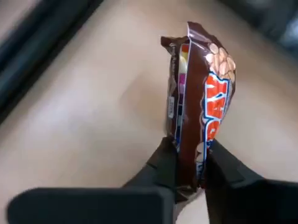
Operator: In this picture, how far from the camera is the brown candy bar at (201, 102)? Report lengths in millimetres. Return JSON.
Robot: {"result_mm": 75}
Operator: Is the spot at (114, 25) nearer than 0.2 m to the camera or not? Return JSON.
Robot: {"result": true}
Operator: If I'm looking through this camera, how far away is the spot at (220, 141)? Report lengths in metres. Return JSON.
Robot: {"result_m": 0.132}
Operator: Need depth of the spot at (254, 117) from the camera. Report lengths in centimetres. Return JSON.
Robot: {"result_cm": 13.3}
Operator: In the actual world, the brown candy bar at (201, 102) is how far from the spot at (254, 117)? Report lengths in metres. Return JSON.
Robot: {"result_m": 0.079}
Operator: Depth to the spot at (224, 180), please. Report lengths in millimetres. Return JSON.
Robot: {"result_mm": 62}
